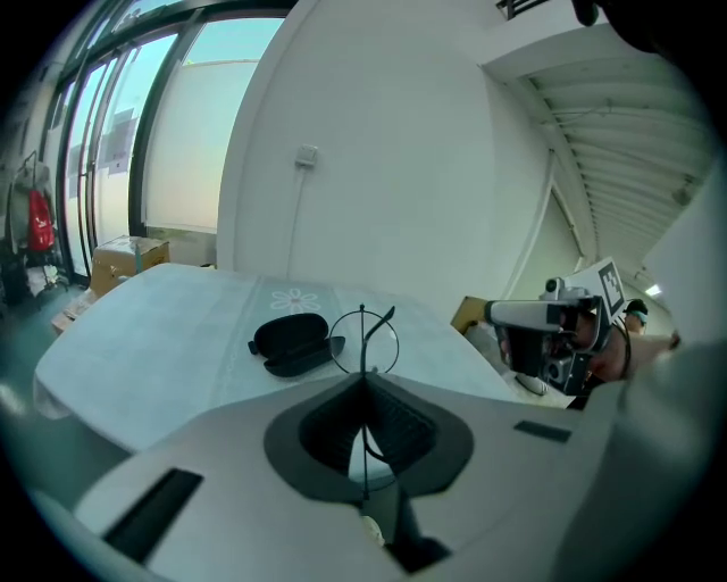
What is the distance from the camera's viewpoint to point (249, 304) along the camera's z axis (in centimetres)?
42.4

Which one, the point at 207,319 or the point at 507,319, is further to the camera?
the point at 207,319

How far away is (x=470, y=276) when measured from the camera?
1242 millimetres

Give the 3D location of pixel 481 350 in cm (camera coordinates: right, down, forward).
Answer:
(103.8, 53.9, 130.2)

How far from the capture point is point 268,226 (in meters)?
0.734

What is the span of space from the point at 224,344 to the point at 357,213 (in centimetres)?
77.6

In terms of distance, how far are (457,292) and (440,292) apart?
0.611ft

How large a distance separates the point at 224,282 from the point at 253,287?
0.107 m

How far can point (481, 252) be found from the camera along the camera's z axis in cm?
116.5

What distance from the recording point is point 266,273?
0.833 m

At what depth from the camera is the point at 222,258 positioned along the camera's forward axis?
718 mm

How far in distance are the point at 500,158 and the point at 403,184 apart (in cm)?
85.5

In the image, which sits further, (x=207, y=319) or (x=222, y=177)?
(x=222, y=177)

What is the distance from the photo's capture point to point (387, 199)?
825 millimetres

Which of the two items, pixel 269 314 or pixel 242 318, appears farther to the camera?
pixel 269 314

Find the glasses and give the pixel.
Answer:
(365, 338)

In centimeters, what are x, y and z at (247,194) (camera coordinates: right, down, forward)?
(-53.7, -43.8, 63.8)

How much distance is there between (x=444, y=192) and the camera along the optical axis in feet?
2.882
